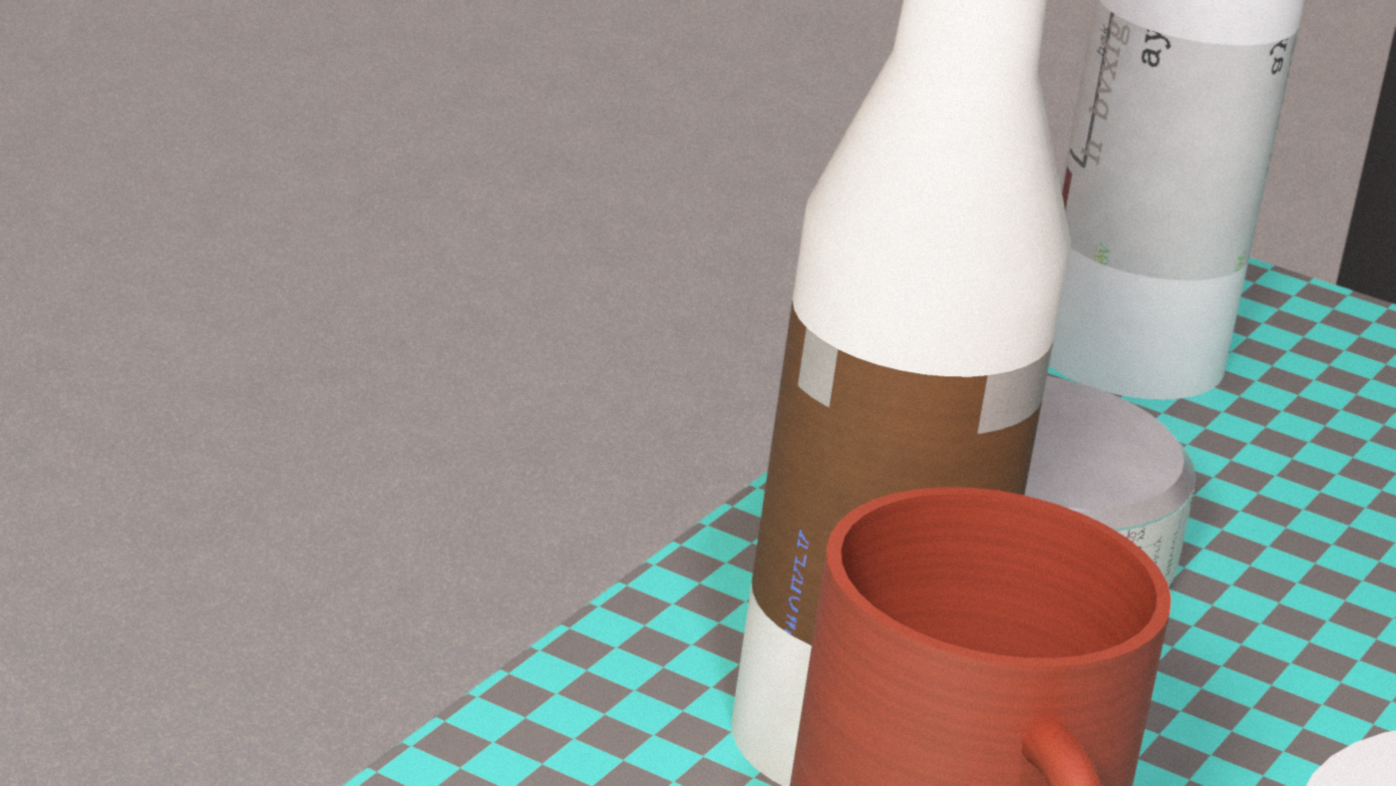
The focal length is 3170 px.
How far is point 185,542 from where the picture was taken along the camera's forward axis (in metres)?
2.615

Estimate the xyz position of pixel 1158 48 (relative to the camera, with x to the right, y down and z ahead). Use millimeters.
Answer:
(133, -99, 913)

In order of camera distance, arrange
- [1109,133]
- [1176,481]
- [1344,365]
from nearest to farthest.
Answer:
[1176,481], [1109,133], [1344,365]

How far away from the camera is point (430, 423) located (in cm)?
284.9

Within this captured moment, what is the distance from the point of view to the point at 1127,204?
936 mm

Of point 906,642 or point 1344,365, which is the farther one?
point 1344,365

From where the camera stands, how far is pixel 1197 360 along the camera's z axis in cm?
96.0

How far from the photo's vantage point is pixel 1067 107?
12.260 feet

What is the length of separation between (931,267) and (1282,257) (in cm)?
279.1

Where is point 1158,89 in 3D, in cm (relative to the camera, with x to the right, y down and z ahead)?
(13.3, -8.8, 91.8)

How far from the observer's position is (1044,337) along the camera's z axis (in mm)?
707

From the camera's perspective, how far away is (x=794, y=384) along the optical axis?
718 mm

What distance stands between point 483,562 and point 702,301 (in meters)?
0.581

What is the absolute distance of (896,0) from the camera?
13.121 ft

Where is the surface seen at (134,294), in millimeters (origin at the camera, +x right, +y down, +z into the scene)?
(-535, -93, 3009)

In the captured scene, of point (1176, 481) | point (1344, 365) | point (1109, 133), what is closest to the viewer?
point (1176, 481)

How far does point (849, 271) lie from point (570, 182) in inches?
105.85

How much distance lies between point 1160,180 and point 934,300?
259 mm

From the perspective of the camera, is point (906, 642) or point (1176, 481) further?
point (1176, 481)

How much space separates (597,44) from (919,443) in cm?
307.1

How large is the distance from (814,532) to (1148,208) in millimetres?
252

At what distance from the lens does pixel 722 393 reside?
9.744ft

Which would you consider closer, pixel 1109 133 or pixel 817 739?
pixel 817 739
